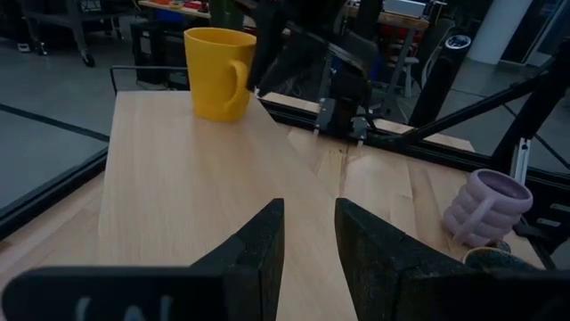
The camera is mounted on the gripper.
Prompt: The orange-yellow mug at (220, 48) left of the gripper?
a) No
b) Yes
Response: b) Yes

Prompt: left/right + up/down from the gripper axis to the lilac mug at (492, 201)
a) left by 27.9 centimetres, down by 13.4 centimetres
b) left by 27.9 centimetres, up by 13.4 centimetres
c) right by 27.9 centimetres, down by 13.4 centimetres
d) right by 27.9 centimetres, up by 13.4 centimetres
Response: c) right by 27.9 centimetres, down by 13.4 centimetres

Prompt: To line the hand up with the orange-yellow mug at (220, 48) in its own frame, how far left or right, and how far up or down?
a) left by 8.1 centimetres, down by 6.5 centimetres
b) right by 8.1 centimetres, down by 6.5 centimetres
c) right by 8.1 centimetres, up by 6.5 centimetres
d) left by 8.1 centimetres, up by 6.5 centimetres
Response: d) left by 8.1 centimetres, up by 6.5 centimetres

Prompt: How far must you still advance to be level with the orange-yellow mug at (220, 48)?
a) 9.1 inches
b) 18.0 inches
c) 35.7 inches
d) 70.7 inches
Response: a) 9.1 inches

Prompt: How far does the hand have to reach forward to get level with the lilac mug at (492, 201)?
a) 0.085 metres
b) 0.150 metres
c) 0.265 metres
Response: c) 0.265 metres

